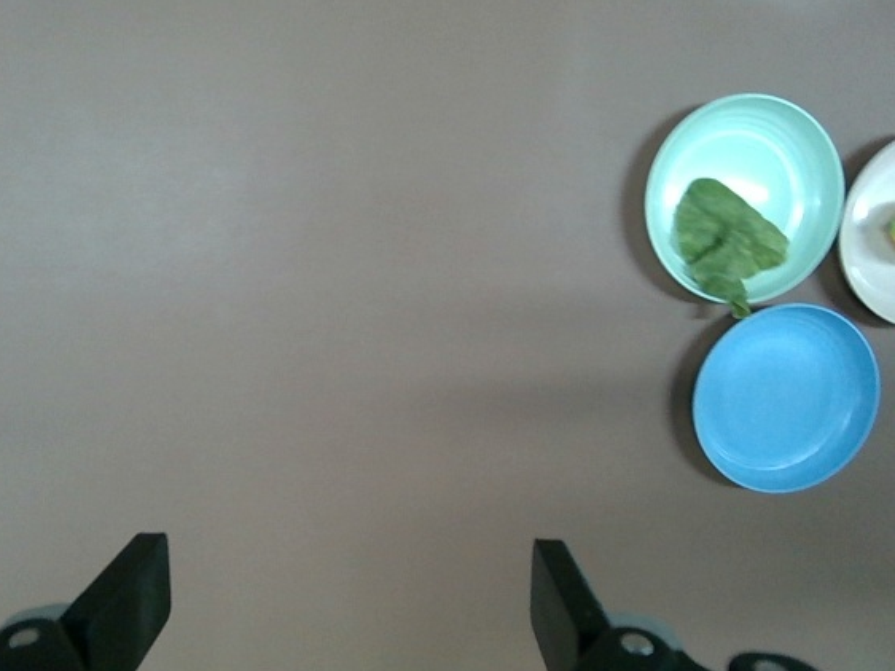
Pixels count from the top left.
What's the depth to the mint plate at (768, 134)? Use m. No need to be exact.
0.60 m
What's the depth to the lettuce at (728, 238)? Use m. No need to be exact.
0.60 m
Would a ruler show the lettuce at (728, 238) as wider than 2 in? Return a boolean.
true
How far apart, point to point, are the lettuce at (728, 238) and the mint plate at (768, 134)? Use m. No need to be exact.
0.11 m
